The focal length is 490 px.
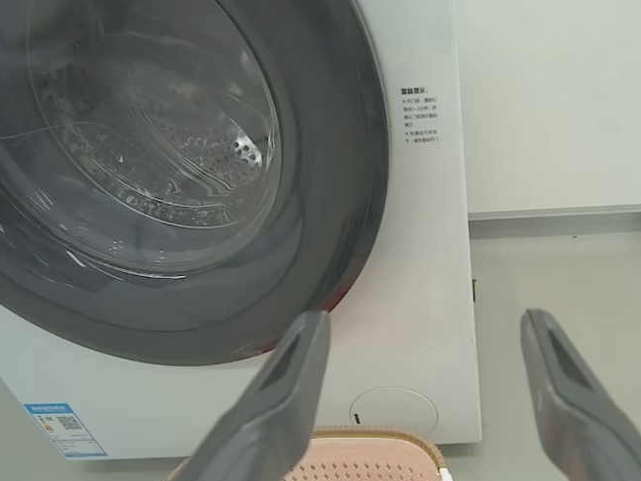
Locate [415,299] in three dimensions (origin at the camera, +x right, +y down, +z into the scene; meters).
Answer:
(0.097, 0.059, 0.506)

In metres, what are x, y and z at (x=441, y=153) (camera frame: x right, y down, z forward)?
(0.106, -0.078, 0.435)

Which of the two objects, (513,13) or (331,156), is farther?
(513,13)

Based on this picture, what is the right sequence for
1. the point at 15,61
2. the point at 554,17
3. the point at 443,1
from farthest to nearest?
the point at 554,17 > the point at 15,61 > the point at 443,1

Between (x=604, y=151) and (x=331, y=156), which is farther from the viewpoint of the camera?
(x=604, y=151)

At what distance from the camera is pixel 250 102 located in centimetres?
49.1

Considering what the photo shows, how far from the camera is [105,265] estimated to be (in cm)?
57.0

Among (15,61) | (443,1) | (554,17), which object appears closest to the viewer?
(443,1)

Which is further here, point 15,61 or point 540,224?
point 540,224

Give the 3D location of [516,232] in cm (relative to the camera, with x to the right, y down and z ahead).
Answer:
(47.0, -2.9, 114.3)

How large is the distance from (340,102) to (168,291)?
266mm

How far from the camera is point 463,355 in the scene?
526 mm

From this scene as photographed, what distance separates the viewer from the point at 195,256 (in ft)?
1.781

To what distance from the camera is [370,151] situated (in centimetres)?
42.5

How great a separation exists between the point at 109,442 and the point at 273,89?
53.4cm

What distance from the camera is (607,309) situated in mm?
791

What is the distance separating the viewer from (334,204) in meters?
0.453

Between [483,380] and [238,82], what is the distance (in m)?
0.533

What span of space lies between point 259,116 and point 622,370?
1.999 ft

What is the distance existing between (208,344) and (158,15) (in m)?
0.300

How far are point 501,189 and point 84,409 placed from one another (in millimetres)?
847

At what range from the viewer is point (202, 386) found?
0.620 meters

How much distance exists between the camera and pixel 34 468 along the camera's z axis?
81.9cm
